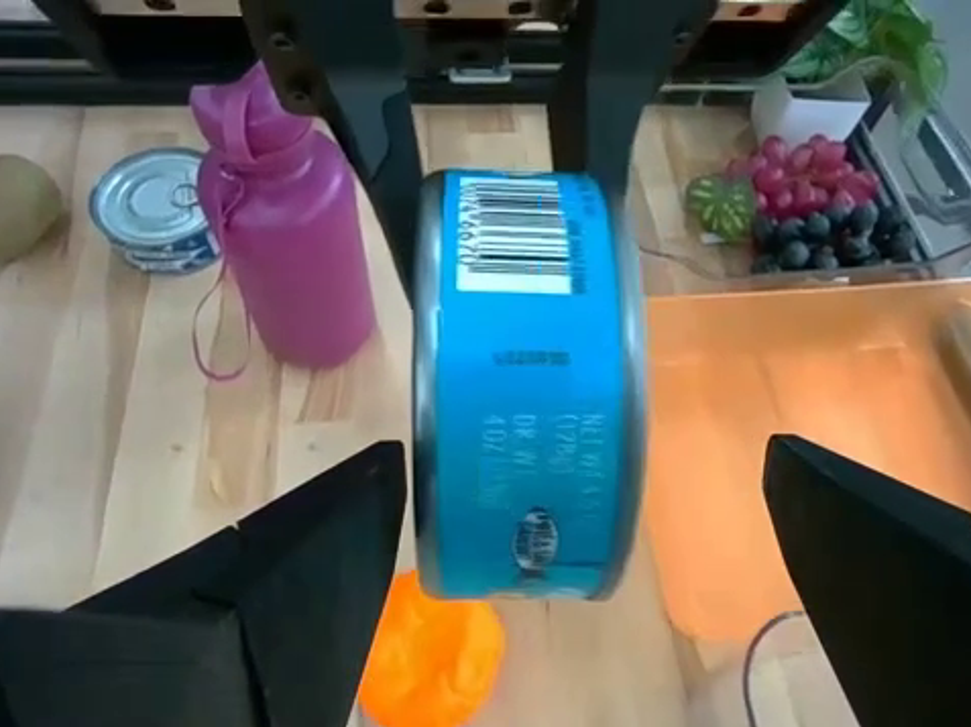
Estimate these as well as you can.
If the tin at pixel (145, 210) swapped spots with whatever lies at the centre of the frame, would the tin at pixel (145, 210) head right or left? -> Right.
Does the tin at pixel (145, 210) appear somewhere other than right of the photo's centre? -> Yes.
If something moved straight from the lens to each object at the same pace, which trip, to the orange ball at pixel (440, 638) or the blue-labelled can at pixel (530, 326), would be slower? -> The orange ball.
